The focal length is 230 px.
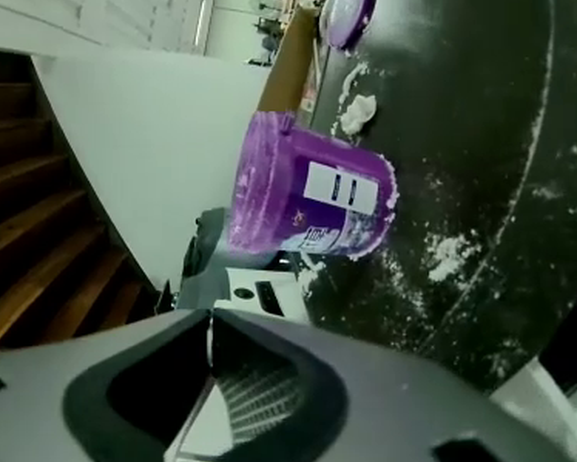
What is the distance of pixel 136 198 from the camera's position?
1302 millimetres

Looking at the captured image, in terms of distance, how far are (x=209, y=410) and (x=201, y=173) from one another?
1.279 metres

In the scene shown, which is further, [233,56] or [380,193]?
[233,56]

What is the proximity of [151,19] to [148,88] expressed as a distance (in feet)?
8.742

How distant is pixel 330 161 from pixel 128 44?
3.394 metres

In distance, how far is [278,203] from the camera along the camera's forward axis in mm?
213

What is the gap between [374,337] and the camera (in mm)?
254

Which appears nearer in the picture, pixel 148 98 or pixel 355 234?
pixel 355 234

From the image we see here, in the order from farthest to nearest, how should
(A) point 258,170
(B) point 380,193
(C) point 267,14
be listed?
(C) point 267,14
(B) point 380,193
(A) point 258,170

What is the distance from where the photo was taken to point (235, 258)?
3.432 ft

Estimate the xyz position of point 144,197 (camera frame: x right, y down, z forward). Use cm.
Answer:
(-93.6, -20.7, 131.3)

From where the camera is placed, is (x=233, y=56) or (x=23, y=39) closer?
(x=23, y=39)

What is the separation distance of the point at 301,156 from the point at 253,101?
1301mm

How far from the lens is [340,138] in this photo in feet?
1.268

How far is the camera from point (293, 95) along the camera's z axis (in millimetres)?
917

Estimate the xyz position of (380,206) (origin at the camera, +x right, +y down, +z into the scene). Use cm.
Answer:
(9.8, -2.4, 25.5)

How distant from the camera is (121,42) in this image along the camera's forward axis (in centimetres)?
168.7

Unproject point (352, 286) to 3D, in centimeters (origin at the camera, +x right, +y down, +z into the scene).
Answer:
(8.3, 7.1, 31.0)

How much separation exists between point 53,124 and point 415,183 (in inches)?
71.94

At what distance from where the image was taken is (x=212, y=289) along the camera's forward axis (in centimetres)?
57.8

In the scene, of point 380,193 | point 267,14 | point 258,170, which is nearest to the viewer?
point 258,170

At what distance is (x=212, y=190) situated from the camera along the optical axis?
1.426 m

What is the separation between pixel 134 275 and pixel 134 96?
4.368ft
